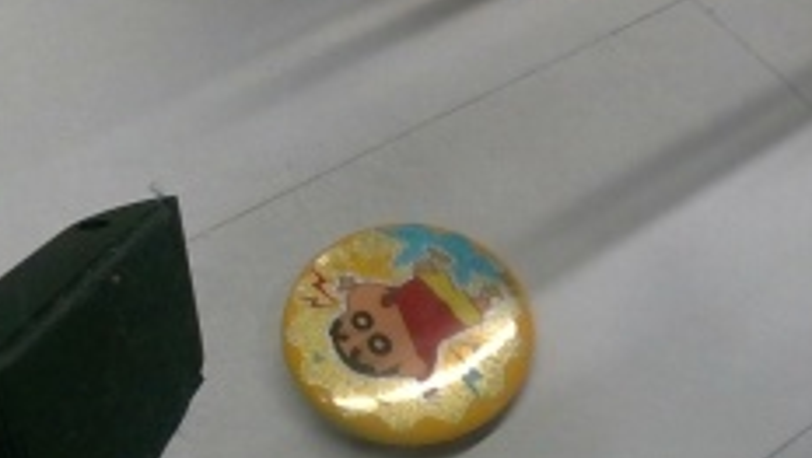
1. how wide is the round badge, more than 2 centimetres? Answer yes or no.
yes
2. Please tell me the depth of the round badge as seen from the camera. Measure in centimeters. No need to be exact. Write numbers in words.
thirteen centimetres
